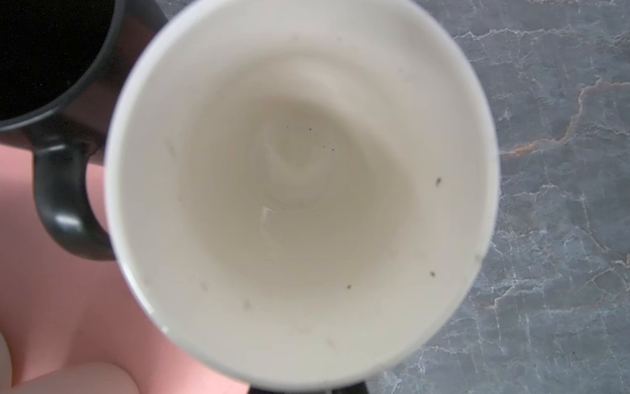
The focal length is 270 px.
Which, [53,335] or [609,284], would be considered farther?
[609,284]

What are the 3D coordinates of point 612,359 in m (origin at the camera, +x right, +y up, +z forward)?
(0.208, -0.107, 0.199)

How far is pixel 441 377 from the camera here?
0.185 metres

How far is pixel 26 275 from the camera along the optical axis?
0.158 m

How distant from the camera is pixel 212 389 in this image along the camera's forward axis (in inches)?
6.55

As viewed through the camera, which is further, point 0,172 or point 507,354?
point 507,354

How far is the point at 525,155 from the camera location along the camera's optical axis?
19.9cm

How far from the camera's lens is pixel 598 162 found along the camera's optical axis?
205 mm

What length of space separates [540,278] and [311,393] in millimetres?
205

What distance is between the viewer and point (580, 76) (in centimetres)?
20.7

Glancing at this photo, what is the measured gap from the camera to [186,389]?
16.5 cm

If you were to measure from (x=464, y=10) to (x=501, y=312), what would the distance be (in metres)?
0.206

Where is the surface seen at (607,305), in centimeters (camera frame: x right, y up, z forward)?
(20.8, -7.2, 20.1)

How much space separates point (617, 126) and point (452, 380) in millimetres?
216

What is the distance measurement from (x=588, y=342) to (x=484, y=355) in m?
0.078

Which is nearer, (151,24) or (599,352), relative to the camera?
(151,24)

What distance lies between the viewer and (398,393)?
0.182 m

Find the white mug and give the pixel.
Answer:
[300, 177]
